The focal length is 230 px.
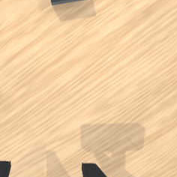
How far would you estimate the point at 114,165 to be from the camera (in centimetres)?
25.3

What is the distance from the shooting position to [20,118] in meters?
0.221

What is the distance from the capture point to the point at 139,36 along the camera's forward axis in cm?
21.4

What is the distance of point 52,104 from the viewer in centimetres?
22.2

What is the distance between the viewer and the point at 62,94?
0.721ft

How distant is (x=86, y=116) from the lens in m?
0.230

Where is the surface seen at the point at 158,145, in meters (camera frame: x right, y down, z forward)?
(0.084, 0.065, 0.253)

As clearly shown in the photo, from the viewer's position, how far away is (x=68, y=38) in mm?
205

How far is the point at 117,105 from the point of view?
23.1cm

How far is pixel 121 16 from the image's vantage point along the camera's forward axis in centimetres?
20.6
